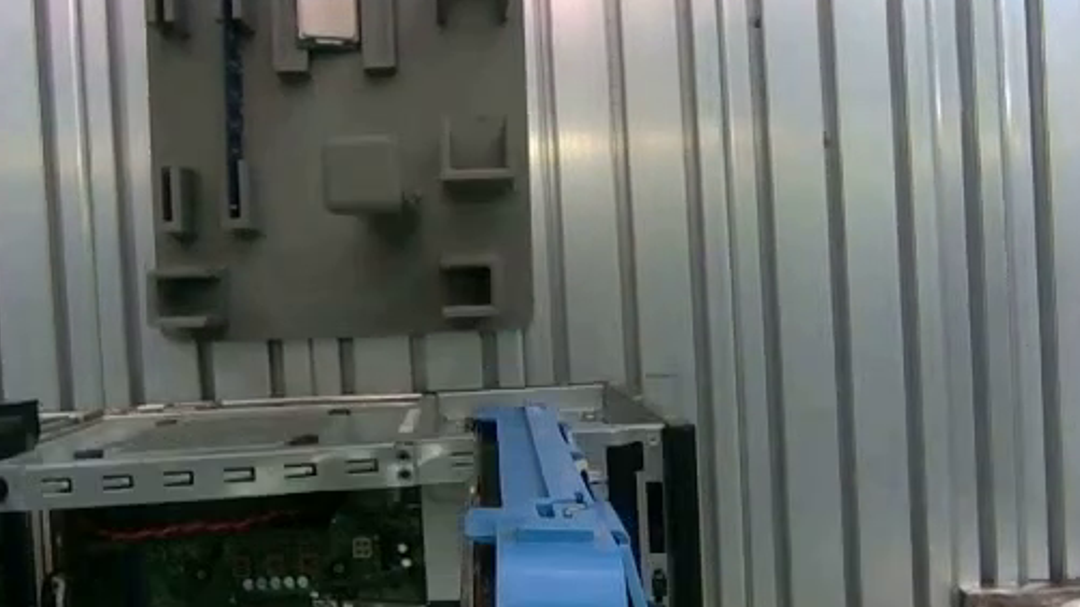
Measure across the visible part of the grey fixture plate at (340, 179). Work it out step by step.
True size ≈ 20.6 cm
Edges: (152, 143), (526, 129)
Size in the image = √((526 - 152)² + (143 - 129)²) = 374 px
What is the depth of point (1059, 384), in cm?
48.5
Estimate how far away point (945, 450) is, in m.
0.485
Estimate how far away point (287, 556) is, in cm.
46.1
